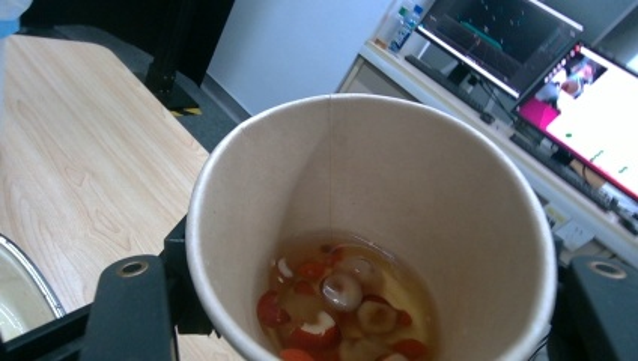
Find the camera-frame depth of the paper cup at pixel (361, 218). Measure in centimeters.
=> 13.3
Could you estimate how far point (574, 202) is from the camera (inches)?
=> 44.0
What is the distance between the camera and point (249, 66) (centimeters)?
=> 169.1
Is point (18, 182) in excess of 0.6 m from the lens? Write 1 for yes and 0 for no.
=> 0
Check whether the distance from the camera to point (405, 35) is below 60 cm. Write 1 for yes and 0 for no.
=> 0
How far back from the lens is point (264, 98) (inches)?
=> 67.1
